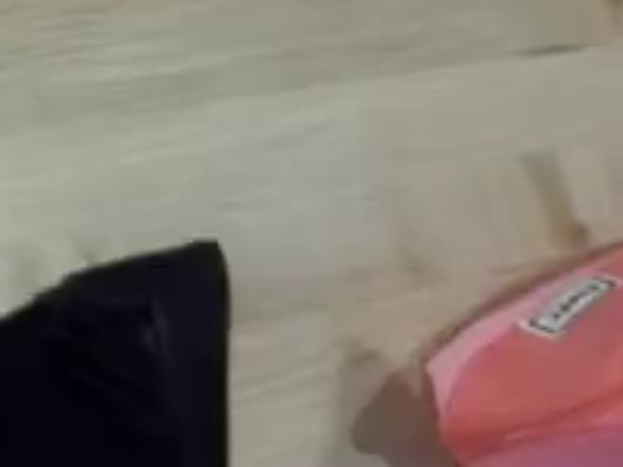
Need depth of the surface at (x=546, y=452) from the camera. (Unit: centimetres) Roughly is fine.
40 centimetres.
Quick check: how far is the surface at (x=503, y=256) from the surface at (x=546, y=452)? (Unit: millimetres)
104 millimetres.
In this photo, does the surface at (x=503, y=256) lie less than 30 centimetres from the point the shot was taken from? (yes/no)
No.
